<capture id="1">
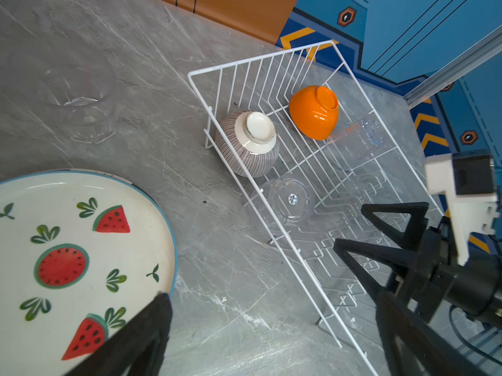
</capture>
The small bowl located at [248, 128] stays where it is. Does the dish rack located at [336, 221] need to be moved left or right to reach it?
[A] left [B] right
A
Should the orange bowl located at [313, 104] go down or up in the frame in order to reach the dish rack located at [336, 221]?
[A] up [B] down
B
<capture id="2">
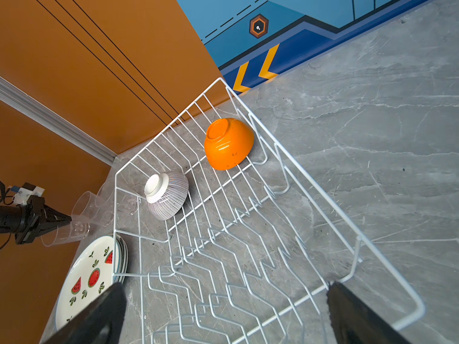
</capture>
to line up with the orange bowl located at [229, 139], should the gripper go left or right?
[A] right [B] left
A
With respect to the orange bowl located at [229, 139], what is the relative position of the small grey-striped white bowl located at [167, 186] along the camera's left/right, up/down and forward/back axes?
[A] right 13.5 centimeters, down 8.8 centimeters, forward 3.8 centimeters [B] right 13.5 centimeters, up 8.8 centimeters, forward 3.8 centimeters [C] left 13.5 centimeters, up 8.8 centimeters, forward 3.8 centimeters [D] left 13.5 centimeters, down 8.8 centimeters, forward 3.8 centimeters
D
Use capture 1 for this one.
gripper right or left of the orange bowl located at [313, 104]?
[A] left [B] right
A
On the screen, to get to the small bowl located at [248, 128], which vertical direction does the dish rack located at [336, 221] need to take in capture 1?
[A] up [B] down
A
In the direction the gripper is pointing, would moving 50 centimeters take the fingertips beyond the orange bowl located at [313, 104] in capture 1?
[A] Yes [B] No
A
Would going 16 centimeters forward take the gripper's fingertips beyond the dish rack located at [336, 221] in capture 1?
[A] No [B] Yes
A
